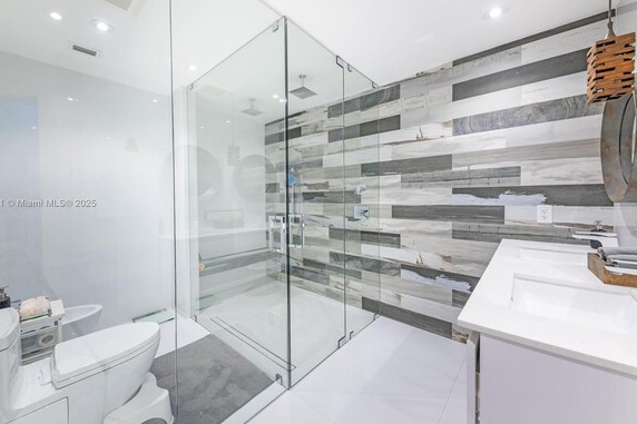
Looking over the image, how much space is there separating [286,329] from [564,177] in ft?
7.53

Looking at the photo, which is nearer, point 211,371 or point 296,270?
point 211,371

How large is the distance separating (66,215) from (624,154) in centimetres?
321

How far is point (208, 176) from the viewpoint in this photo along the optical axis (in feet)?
8.00

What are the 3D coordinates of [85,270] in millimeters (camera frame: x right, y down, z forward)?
(-1537, 384, 1637)

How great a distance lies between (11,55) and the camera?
1.20m

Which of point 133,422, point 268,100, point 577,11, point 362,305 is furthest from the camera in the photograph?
point 362,305

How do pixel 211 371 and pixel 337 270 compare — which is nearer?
pixel 211 371

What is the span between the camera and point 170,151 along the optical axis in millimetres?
2168

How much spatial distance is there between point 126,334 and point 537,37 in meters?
3.37

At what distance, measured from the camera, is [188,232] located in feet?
8.03

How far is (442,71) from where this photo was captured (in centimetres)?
225

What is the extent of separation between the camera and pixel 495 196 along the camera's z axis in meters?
2.05

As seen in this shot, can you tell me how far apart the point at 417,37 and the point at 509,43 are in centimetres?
72

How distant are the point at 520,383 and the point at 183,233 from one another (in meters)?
2.50

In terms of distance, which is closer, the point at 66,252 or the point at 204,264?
the point at 66,252

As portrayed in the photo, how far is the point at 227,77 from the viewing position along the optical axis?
2.27 m

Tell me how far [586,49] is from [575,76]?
0.17 m

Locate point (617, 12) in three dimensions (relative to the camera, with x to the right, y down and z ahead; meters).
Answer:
(1.83, -1.23, 1.60)

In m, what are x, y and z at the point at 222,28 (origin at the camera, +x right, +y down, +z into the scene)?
(-0.69, -1.32, 1.76)

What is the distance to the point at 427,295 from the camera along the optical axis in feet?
7.99

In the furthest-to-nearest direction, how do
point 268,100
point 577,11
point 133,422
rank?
1. point 268,100
2. point 577,11
3. point 133,422

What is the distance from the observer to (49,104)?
139cm
